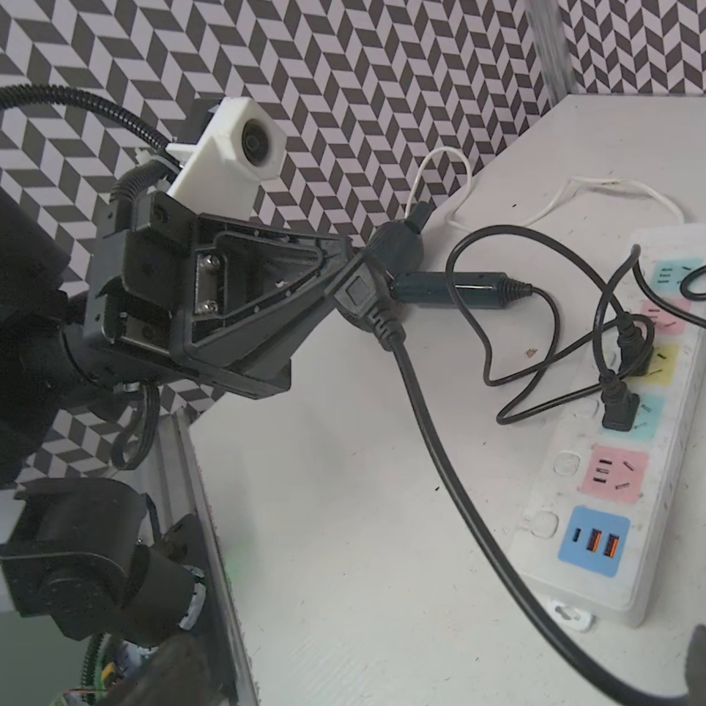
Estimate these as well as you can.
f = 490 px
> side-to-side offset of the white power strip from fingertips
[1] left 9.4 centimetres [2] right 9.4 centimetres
[2]
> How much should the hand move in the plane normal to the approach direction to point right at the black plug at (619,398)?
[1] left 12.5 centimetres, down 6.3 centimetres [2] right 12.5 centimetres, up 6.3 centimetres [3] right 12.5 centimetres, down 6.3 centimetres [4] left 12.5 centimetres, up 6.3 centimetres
[3]
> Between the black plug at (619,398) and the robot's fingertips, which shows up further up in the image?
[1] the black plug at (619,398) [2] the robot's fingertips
[1]
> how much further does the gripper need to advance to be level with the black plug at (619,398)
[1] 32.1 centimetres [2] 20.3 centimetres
[2]
